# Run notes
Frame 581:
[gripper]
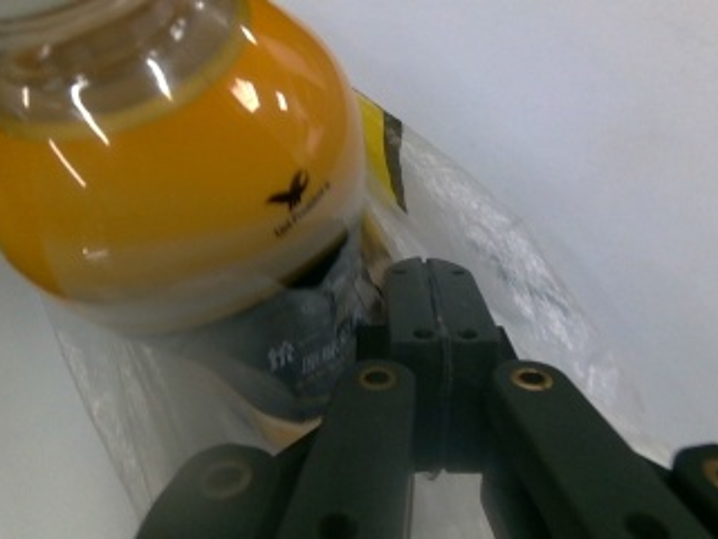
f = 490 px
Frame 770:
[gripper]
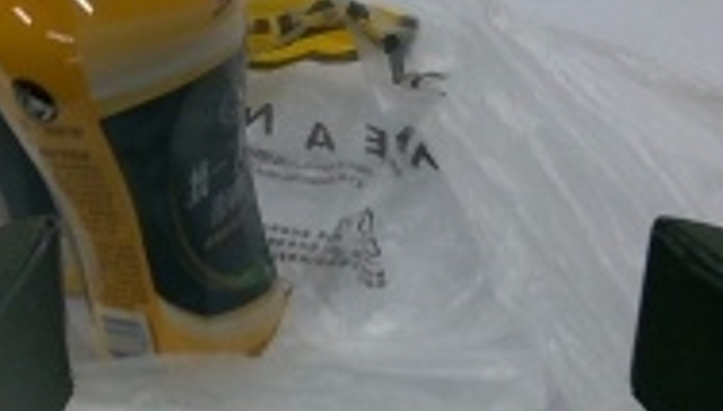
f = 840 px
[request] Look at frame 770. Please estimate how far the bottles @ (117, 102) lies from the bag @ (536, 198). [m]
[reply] 0.149 m
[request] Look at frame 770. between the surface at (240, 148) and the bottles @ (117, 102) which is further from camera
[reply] the surface at (240, 148)
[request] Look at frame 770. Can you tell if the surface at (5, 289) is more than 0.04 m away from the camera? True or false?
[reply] true
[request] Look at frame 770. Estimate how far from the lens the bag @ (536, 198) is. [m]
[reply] 0.268 m
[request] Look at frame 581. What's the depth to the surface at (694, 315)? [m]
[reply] 0.175 m
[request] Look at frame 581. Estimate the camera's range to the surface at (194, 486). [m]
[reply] 0.055 m
